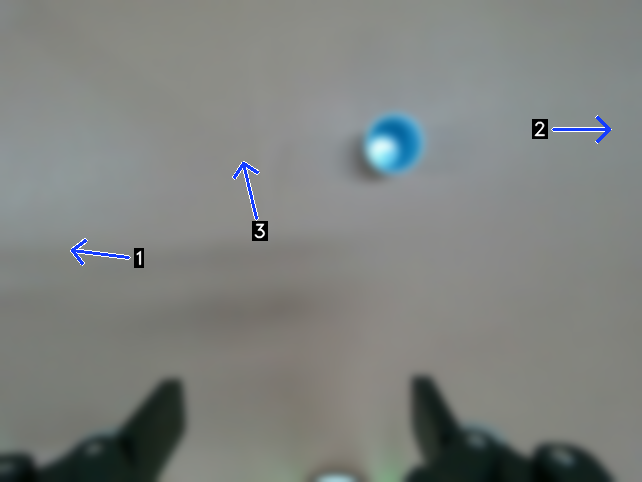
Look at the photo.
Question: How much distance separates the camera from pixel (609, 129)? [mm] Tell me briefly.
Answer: Pixel (609, 129) sits 609 mm from the camera.

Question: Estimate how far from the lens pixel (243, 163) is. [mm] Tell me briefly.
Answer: The scene depth at pixel (243, 163) is 646 mm.

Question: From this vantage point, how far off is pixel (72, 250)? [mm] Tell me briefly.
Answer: From the lens, pixel (72, 250) is about 685 mm away.

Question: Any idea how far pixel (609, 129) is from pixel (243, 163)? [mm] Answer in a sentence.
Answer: Pixel (243, 163) lies at a distance from pixel (609, 129) of about 590 mm.

